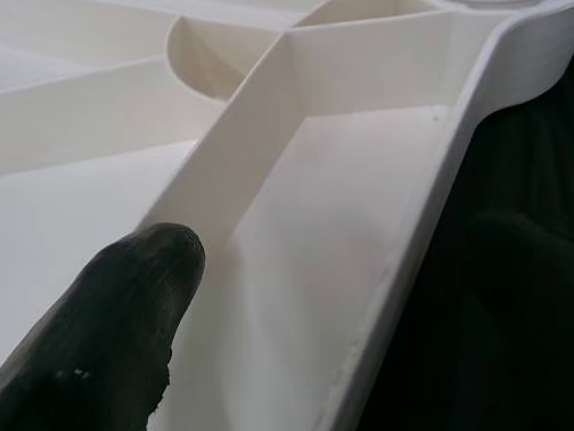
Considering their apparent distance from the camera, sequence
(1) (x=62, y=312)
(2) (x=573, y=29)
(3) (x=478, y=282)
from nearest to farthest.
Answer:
1. (1) (x=62, y=312)
2. (3) (x=478, y=282)
3. (2) (x=573, y=29)

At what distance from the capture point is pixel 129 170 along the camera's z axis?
174 mm

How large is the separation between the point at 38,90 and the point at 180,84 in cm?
5.0

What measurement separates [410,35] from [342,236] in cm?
6.7

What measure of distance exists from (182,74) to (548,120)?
0.426ft

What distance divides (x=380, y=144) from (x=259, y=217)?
0.160ft

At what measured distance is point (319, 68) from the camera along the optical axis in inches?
6.05

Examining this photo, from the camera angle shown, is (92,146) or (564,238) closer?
(564,238)

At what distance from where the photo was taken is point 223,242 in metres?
0.140

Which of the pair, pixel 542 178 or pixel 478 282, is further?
pixel 542 178

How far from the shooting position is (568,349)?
6.7 centimetres

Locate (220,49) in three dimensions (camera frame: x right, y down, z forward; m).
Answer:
(-0.024, -0.059, 0.162)

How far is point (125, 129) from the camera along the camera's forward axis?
0.170m

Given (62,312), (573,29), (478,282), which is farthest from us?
(573,29)

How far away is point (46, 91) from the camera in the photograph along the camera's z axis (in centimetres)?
15.7

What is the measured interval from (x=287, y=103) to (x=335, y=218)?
4.6 centimetres

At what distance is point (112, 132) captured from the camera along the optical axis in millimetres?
171

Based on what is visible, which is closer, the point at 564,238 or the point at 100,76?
the point at 564,238

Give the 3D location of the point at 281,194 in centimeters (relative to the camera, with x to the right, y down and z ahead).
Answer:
(-0.2, -0.7, 15.1)

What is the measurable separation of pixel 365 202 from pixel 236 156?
42mm

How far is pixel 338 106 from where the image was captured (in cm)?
16.5

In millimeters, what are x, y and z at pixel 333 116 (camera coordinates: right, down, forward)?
(17, -36, 168)

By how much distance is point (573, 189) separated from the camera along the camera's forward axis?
143mm
